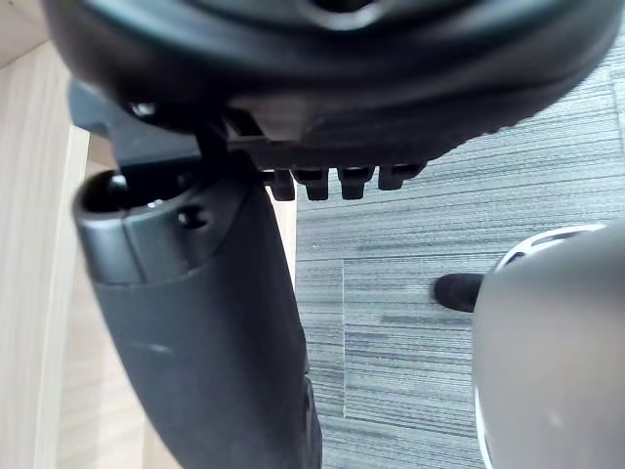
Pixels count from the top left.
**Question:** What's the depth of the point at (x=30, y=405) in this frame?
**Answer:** 23.6 centimeters

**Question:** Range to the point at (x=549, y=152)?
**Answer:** 52.7 centimeters

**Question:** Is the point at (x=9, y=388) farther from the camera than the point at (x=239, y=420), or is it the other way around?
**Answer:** the point at (x=9, y=388)

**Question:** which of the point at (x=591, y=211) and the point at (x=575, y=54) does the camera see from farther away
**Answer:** the point at (x=591, y=211)

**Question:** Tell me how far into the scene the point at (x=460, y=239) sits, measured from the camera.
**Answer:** 55.9 centimeters

